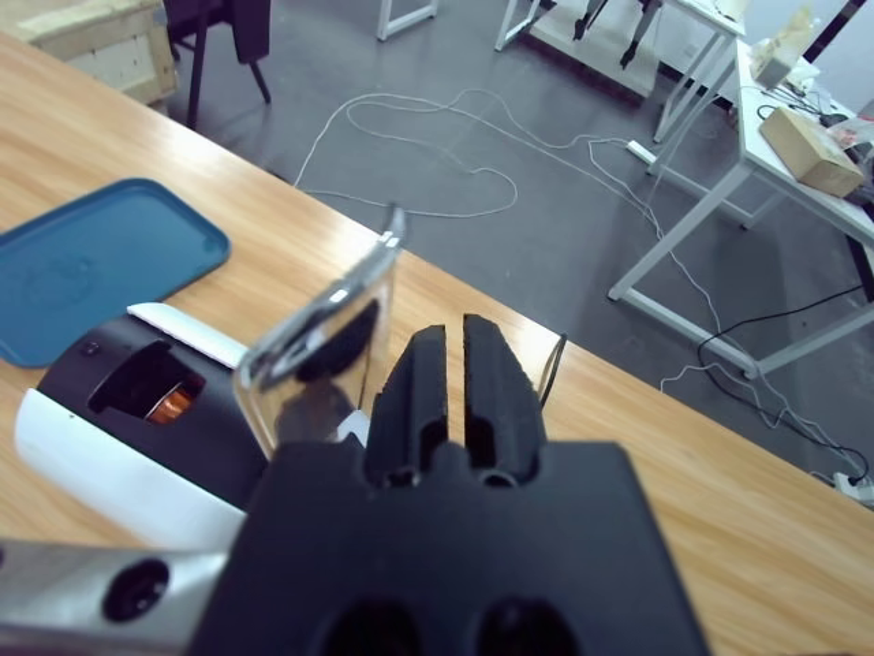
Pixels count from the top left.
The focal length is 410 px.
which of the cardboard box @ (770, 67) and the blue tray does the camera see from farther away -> cardboard box
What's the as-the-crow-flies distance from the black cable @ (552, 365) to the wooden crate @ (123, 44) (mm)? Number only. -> 1312
